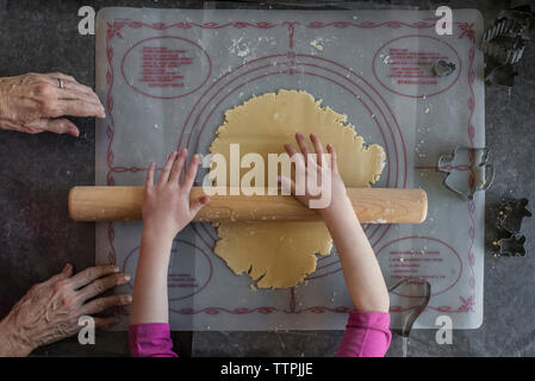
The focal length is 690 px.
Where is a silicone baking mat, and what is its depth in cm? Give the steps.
Pixel: (335, 69)
Opposite edges: (99, 91), (481, 194)
Size in pixels = sqrt((481 - 99)^2 + (194 - 91)^2) = 396 px
True size: about 52.1 cm
Depth = focal length * true size / size in pixels = 690 * 52.1 / 396 = 90.8 cm
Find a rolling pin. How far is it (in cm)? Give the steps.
Pixel: (252, 205)
Opposite edges: (69, 205), (427, 208)
Size in pixels = sqrt((427 - 69)^2 + (208 - 205)^2) = 358 px
True size: about 44.1 cm
Depth = focal length * true size / size in pixels = 690 * 44.1 / 358 = 85.0 cm
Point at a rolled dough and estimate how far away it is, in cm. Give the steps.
Pixel: (269, 137)
Opposite edges: (265, 287), (305, 92)
Size in pixels = sqrt((305 - 265)^2 + (287 - 92)^2) = 199 px
True size: about 26.0 cm
Depth = focal length * true size / size in pixels = 690 * 26.0 / 199 = 90.2 cm
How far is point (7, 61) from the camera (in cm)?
90.7
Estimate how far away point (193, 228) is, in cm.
90.6
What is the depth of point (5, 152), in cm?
90.6
